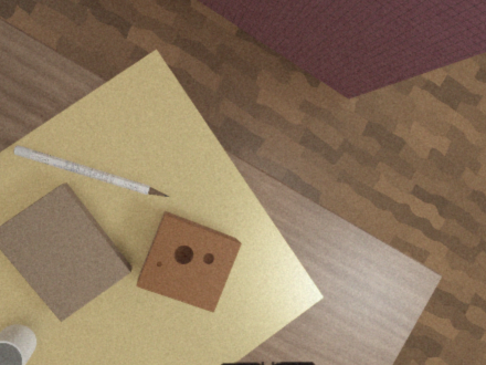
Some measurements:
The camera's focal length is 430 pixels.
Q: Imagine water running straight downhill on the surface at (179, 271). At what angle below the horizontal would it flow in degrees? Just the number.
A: 0
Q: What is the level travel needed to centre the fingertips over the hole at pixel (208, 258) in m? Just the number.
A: 0.027
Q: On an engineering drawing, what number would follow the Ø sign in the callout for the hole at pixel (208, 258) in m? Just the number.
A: 0.011
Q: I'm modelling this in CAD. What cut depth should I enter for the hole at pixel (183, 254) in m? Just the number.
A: 0.013
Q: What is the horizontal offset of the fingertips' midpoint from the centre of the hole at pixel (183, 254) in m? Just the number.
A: 0.025
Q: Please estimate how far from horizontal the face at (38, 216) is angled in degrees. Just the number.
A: 0
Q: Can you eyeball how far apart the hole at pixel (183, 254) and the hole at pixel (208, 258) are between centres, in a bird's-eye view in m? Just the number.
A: 0.024
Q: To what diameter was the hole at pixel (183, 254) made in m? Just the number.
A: 0.018
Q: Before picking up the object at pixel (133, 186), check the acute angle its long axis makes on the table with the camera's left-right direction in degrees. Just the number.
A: 18
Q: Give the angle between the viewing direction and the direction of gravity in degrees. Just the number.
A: 11
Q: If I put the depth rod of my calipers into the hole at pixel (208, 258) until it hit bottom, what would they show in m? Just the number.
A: 0.006
